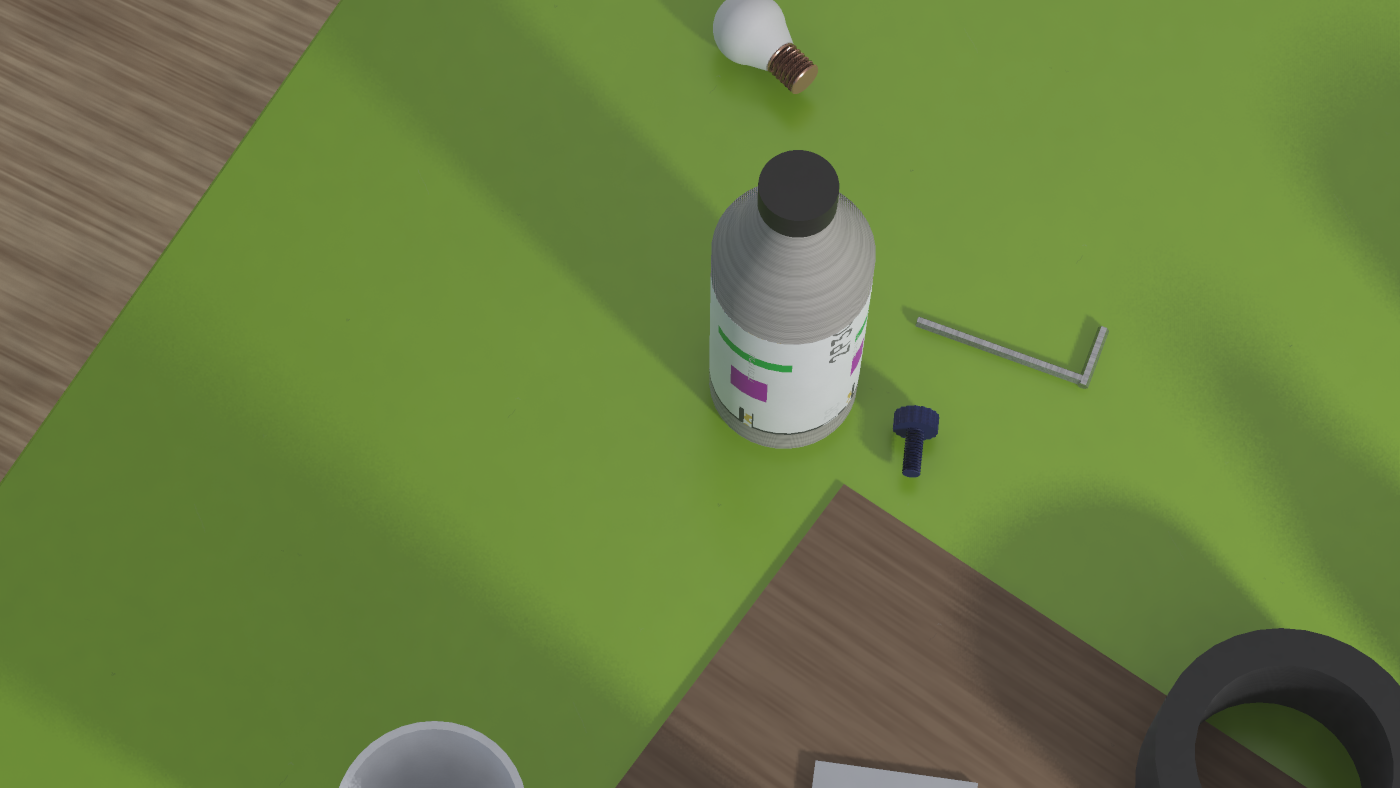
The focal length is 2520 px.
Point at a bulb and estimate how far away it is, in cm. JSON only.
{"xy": [762, 41], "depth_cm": 112.5}
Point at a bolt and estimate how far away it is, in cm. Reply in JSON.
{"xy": [915, 433], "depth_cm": 106.1}
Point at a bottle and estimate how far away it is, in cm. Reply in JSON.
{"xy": [789, 304], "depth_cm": 95.8}
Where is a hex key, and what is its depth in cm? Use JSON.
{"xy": [1023, 358], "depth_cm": 108.6}
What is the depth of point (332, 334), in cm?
109.4
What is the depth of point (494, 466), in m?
1.069
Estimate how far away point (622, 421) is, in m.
1.078
